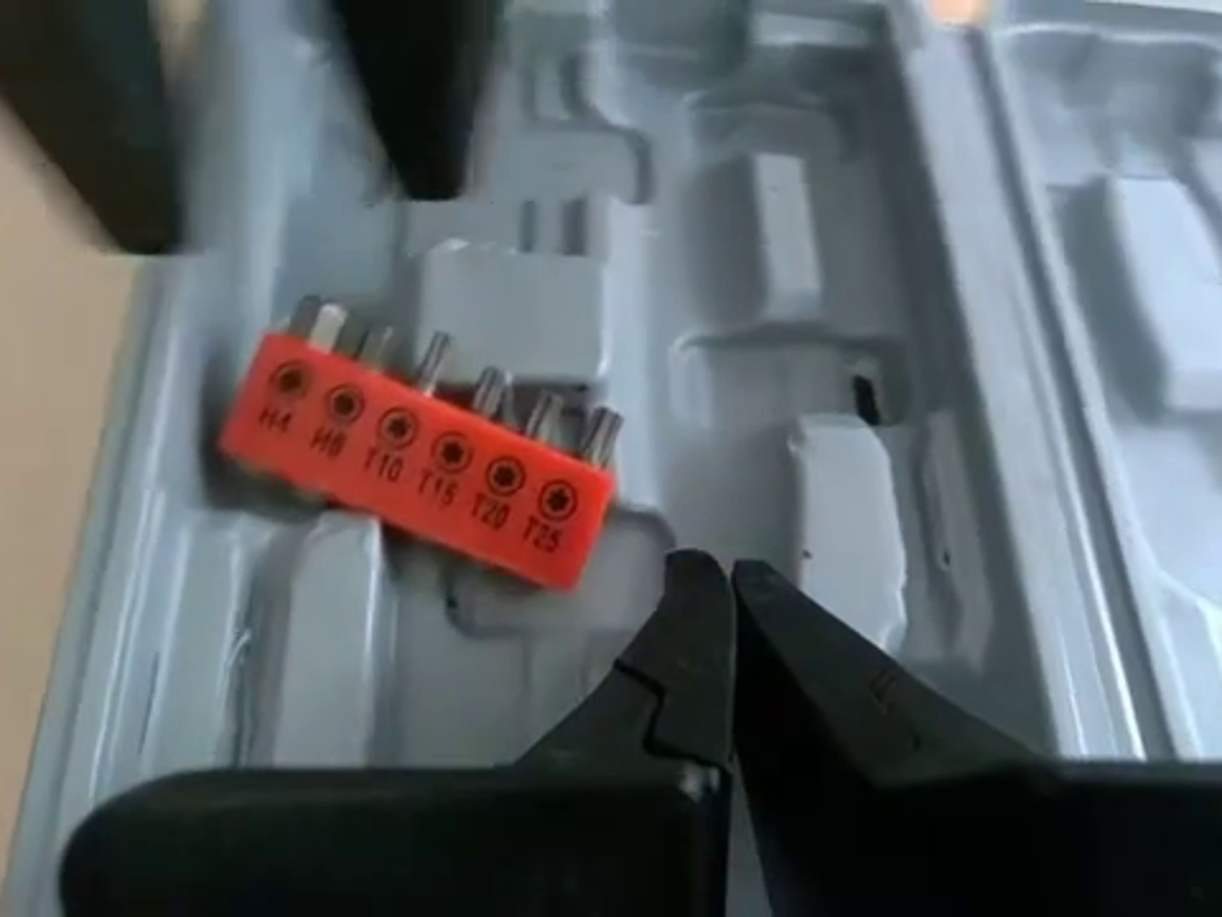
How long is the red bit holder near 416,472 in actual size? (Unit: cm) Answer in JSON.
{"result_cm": 5.4}

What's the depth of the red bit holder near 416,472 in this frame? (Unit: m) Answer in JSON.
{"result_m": 0.115}

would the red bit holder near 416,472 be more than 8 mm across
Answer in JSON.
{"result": true}

